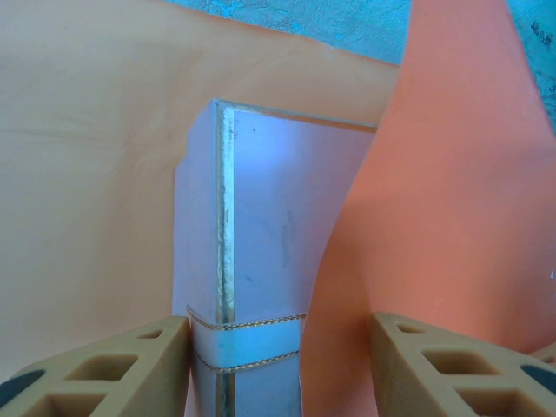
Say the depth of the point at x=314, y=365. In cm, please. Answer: 8.3 centimeters
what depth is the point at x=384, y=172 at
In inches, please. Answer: 3.8 inches
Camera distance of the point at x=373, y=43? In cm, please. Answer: 19.5 centimeters
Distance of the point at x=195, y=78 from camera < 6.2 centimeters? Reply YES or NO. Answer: NO
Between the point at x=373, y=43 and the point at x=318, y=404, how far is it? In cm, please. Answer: 18.8 centimeters
